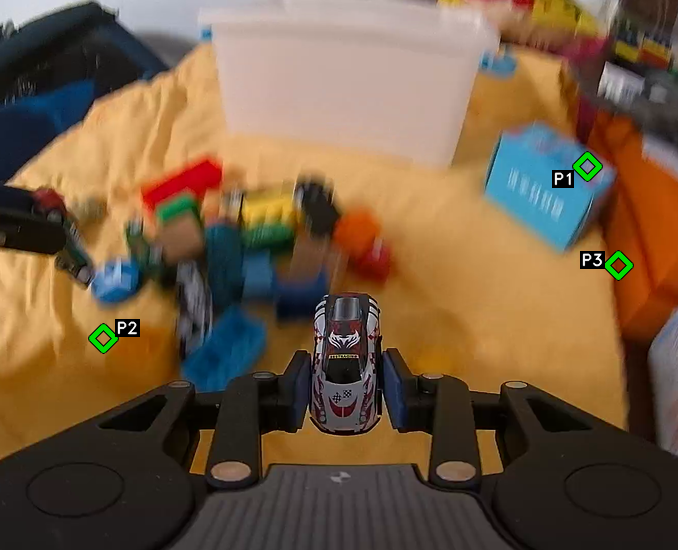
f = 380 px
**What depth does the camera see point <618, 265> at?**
10.2 inches.

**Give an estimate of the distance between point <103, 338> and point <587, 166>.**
15.4 inches.

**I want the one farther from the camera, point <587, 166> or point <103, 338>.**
Point <587, 166>.

